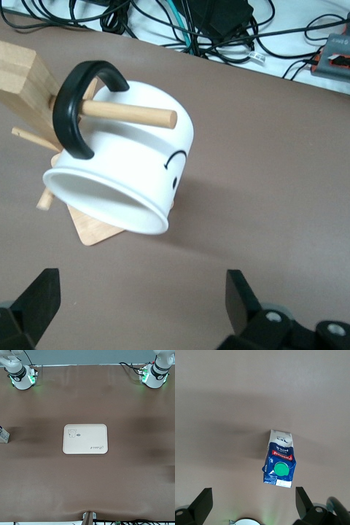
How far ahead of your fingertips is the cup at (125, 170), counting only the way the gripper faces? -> About 2.3 cm.
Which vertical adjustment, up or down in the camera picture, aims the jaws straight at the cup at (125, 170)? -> Up.
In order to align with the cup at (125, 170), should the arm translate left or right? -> Left.
